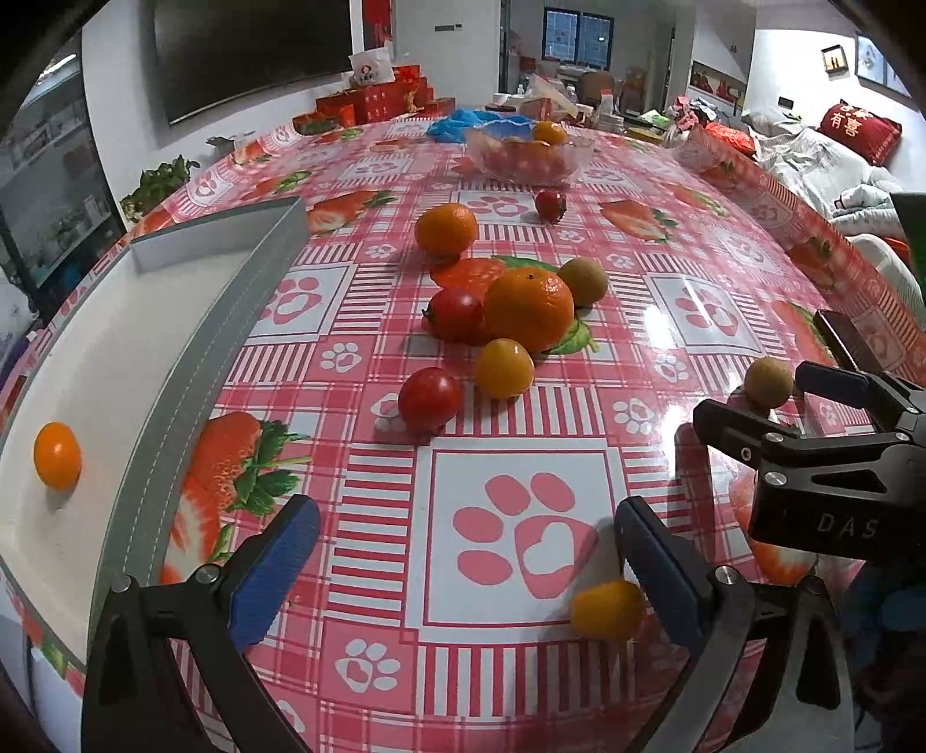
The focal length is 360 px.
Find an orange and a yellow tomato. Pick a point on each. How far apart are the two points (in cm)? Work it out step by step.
Orange: pixel (528, 307), depth ≈ 13.8 cm
Yellow tomato: pixel (503, 364), depth ≈ 13.1 cm
Gap in the image plane ≈ 2.6 cm
Depth gap = 13.8 − 13.1 = 0.7 cm
Straight-line distance = √(gap in the image plane² + depth gap²) = √(2.6² + 0.7²) = 2.7 cm
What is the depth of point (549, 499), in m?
0.118
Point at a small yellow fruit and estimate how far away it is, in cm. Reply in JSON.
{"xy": [586, 278], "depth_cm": 16.5}
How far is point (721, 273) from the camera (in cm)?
21.7
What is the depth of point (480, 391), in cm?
14.6
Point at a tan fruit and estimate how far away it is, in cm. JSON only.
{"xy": [770, 377], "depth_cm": 12.4}
